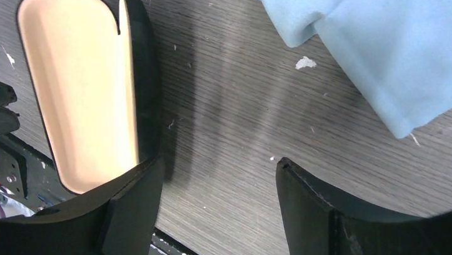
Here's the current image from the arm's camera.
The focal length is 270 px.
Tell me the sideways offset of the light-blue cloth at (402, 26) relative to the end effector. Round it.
right: 0.08 meters

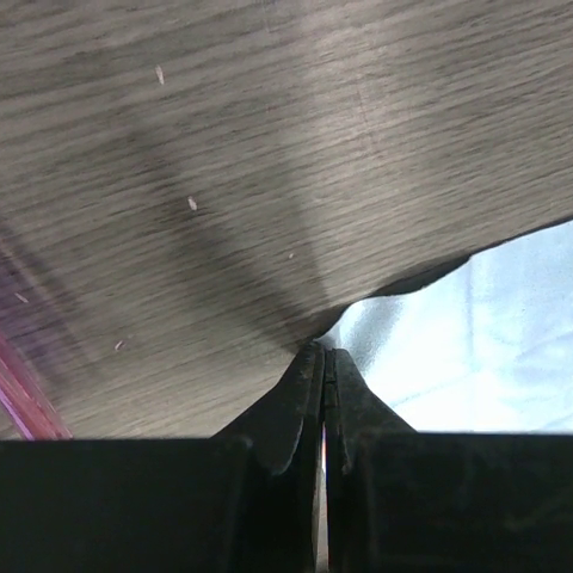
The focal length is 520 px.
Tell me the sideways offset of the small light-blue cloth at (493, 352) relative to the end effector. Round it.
right: 0.06 meters

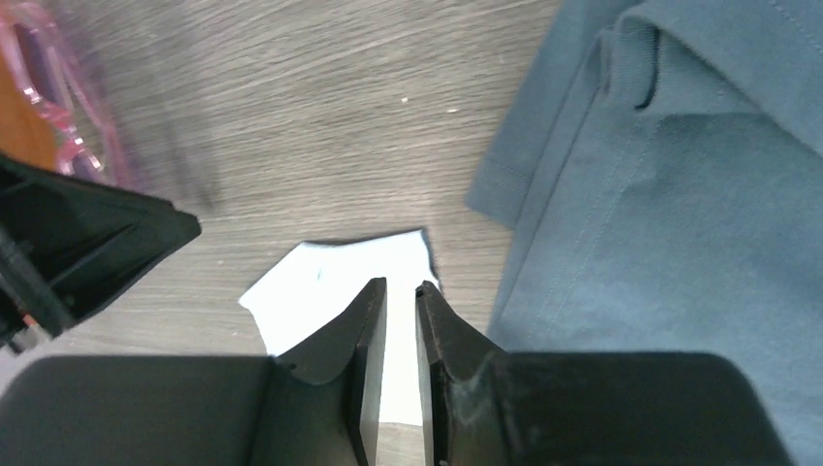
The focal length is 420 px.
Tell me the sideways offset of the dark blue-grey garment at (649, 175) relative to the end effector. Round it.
right: 0.09 meters

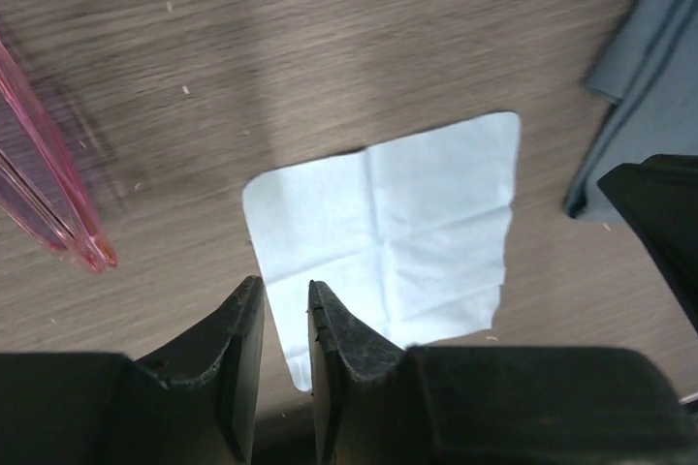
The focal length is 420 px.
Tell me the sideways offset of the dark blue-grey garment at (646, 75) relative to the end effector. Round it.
right: 0.17 meters

